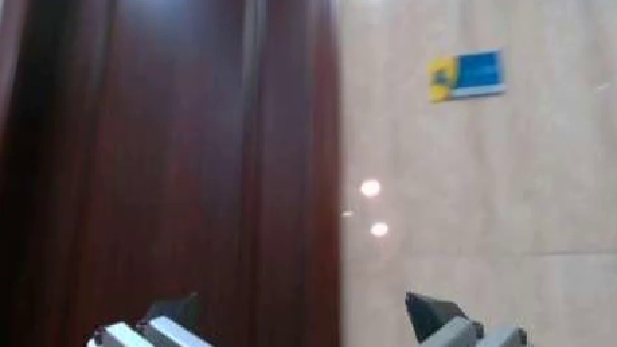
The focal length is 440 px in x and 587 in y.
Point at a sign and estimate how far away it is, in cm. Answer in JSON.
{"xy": [468, 75], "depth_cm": 77.6}
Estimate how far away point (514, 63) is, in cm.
76.5
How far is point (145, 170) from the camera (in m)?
0.98
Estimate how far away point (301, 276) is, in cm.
83.2
